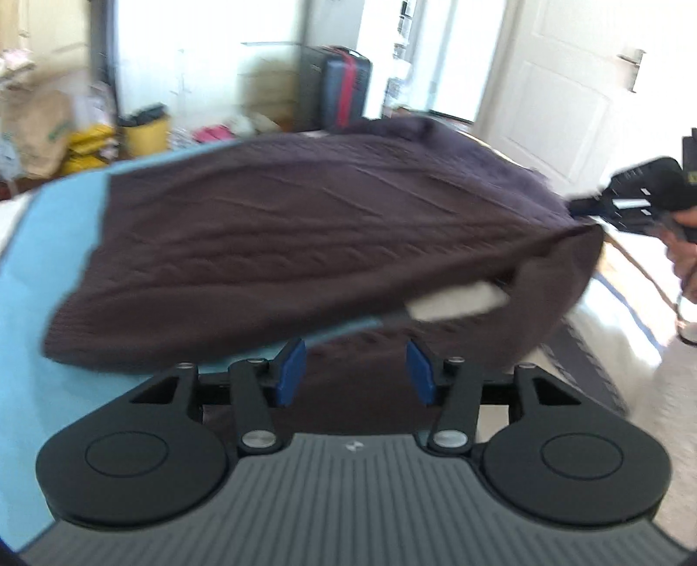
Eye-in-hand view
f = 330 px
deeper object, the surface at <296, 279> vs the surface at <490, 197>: the surface at <490, 197>
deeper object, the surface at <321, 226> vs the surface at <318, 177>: the surface at <318, 177>
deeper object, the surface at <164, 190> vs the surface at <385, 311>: the surface at <164, 190>
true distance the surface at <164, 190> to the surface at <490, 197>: 444 millimetres
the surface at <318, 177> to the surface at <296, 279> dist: 162 millimetres
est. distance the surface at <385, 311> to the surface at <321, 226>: 112 millimetres
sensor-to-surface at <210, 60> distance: 1327 millimetres
